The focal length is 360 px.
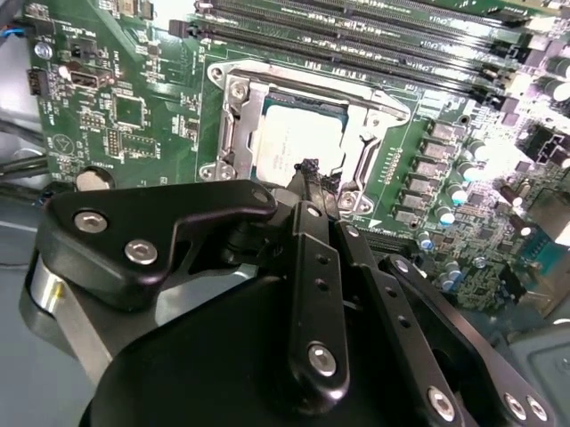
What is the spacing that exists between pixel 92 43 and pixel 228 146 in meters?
0.082

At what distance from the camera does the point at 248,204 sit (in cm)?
10.7

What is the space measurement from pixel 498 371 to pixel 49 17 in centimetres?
22.6

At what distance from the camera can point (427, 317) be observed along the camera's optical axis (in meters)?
0.101

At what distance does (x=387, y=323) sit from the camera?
7.9cm

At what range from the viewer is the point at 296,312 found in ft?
0.230

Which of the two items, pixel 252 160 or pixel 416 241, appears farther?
pixel 416 241

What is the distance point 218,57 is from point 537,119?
0.526 ft

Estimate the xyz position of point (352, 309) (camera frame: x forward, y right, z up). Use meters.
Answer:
(0.092, 0.018, -0.025)

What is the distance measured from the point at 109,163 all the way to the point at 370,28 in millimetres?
159

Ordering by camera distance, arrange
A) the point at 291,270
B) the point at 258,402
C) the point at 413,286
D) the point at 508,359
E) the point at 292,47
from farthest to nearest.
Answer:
the point at 508,359, the point at 292,47, the point at 413,286, the point at 291,270, the point at 258,402

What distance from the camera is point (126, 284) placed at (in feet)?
0.218

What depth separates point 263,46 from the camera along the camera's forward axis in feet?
0.539

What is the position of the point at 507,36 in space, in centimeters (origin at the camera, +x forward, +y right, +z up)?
(15.2, 9.7, 7.7)

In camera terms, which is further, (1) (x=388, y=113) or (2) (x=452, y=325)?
(1) (x=388, y=113)

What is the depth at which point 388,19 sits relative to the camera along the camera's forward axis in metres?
0.154

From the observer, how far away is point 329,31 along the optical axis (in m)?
0.158

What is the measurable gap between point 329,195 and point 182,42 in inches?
4.05

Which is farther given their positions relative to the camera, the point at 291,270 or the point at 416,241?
the point at 416,241

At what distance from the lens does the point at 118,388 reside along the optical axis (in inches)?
2.05

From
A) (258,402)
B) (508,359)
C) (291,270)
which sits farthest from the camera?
(508,359)

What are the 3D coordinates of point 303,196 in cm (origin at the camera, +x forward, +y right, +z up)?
(13.7, 0.8, 0.6)

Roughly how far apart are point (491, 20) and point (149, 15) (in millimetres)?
152
